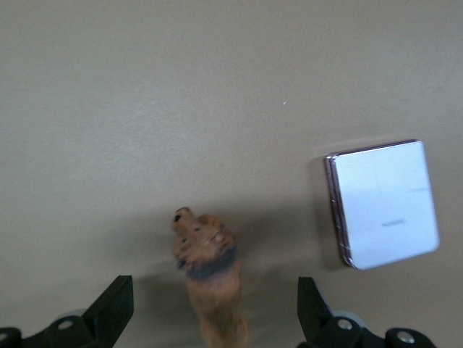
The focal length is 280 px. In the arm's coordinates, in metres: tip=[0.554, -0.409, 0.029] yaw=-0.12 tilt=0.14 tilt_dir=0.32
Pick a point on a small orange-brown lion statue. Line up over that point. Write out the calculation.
Small orange-brown lion statue: pixel (205, 246)
Going straight down, the gripper lands at: (216, 283)
Error right in the picture: about -0.006 m
Error up in the picture: about 0.025 m
Picture right, in the arm's axes = (cos(yaw), sin(yaw)) = (cos(-0.12), sin(-0.12)) = (0.993, -0.120)
Picture up, in the arm's axes = (-sin(yaw), cos(yaw)) = (0.120, 0.993)
Move = error right * picture right + error up * picture up = -0.006 * (0.993, -0.120) + 0.025 * (0.120, 0.993) = (-0.003, 0.026) m
New position = tip + move = (0.554, -0.409) + (-0.003, 0.026) = (0.551, -0.383) m
Length of the move = sqrt((-0.003)^2 + 0.026^2) = 0.026 m
Lined up before moving (within 0.02 m)? 0.026 >= 0.02, so no
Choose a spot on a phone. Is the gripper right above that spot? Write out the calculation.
Phone: pixel (380, 186)
Going straight down, the gripper lands at: (216, 283)
Error right in the picture: about 0.126 m
Error up in the picture: about 0.051 m
Picture right, in the arm's axes = (cos(yaw), sin(yaw)) = (cos(-0.12), sin(-0.12)) = (0.993, -0.120)
Picture up, in the arm's axes = (-sin(yaw), cos(yaw)) = (0.120, 0.993)
Move = error right * picture right + error up * picture up = 0.126 * (0.993, -0.120) + 0.051 * (0.120, 0.993) = (0.131, 0.036) m
New position = tip + move = (0.554, -0.409) + (0.131, 0.036) = (0.685, -0.373) m
Length of the move = sqrt(0.131^2 + 0.036^2) = 0.136 m
Lined up (within 0.02 m)? 0.136 >= 0.02, so no
